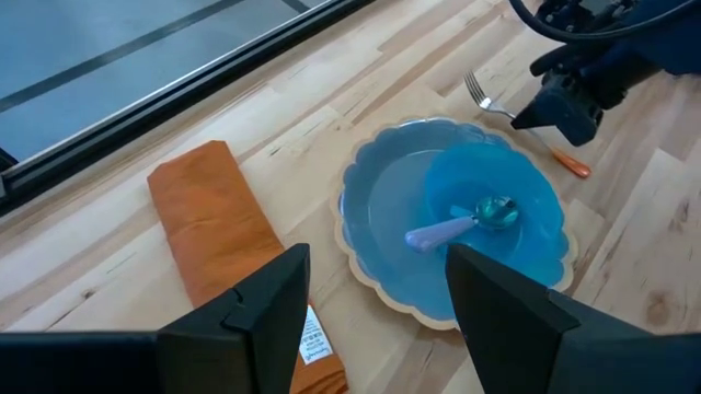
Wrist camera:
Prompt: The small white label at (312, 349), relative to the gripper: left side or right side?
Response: left

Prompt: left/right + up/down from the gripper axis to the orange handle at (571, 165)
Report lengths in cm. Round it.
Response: right 23; down 4

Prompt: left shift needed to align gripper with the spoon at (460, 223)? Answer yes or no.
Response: no

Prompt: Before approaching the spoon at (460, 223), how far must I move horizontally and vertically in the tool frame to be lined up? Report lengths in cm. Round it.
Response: right 9; down 7

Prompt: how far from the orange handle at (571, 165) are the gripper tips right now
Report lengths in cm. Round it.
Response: 36

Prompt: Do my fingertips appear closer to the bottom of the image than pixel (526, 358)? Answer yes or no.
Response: no

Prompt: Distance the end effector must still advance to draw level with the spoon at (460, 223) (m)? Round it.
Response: 0.20

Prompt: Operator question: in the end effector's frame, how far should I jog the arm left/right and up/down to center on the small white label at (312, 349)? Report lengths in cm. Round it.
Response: left 4; down 13

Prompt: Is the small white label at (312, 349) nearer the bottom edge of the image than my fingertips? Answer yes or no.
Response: yes

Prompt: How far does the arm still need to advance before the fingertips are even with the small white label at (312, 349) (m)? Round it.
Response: 0.10

